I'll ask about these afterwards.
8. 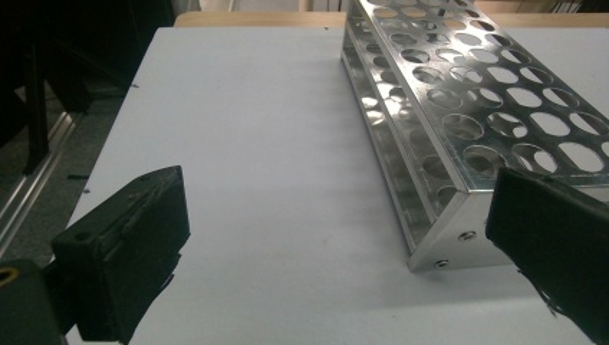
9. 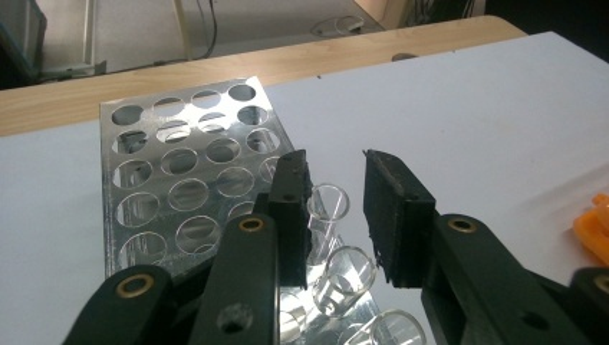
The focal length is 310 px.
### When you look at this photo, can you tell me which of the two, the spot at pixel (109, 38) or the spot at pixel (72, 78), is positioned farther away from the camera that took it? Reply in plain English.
Of the spot at pixel (109, 38) and the spot at pixel (72, 78), the one sitting further away is the spot at pixel (109, 38).

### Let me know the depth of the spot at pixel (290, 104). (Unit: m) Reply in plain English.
Along the camera's viewing axis, the spot at pixel (290, 104) is 0.32 metres out.

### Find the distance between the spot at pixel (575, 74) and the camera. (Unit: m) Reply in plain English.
The spot at pixel (575, 74) lies at roughly 0.40 metres from the camera.

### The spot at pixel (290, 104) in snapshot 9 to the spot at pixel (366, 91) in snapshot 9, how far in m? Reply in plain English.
Going straight from the spot at pixel (290, 104) in snapshot 9 to the spot at pixel (366, 91) in snapshot 9 covers 0.09 metres.

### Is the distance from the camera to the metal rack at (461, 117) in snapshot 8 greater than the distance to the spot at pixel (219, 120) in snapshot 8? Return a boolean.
false

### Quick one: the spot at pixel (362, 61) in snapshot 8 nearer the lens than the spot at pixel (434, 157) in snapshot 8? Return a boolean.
false

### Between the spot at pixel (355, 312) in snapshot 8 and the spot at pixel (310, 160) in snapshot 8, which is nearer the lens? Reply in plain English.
In the depth comparison of the spot at pixel (310, 160) in snapshot 8 and the spot at pixel (355, 312) in snapshot 8, the closer one is the spot at pixel (355, 312) in snapshot 8.

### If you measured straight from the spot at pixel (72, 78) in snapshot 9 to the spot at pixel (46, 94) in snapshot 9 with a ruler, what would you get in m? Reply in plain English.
The Euclidean distance from the spot at pixel (72, 78) in snapshot 9 to the spot at pixel (46, 94) in snapshot 9 measures 1.31 metres.

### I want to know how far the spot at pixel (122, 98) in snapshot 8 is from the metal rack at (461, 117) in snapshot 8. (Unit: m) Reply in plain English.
A string stretched from the spot at pixel (122, 98) in snapshot 8 to the metal rack at (461, 117) in snapshot 8 would measure 1.42 metres.

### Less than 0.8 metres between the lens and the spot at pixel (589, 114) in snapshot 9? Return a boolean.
true

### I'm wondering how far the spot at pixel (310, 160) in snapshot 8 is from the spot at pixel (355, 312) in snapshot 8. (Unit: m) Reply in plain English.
The 3D distance between the spot at pixel (355, 312) in snapshot 8 and the spot at pixel (310, 160) in snapshot 8 comes to 0.11 metres.

